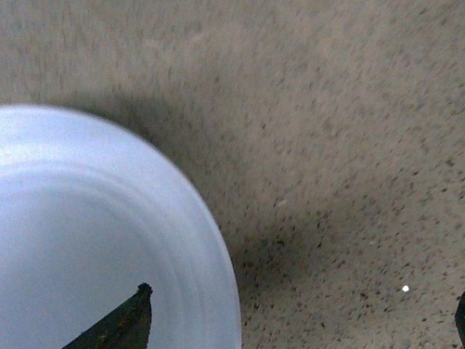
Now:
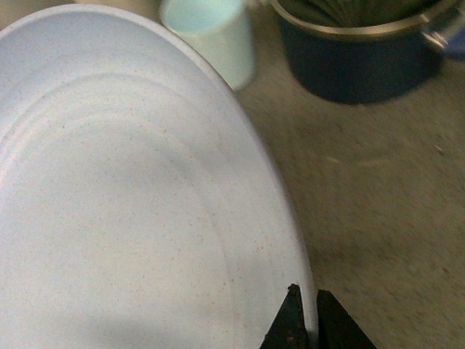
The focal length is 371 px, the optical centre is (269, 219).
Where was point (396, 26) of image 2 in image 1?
out of view
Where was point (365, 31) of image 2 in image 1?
out of view
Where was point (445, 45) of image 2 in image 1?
out of view
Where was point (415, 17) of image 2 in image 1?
out of view
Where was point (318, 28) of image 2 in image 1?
out of view
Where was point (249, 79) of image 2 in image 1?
out of view
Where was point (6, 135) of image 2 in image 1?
out of view
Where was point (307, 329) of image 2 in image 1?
on the gripper
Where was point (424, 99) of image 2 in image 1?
out of view
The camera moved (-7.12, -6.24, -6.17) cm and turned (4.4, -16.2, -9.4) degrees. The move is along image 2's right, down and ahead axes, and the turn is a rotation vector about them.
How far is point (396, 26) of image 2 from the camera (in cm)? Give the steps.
In image 1: out of view, so can't triangulate
Depth: about 26.1 cm
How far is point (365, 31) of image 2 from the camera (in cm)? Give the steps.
In image 1: out of view, so can't triangulate
Depth: about 26.5 cm
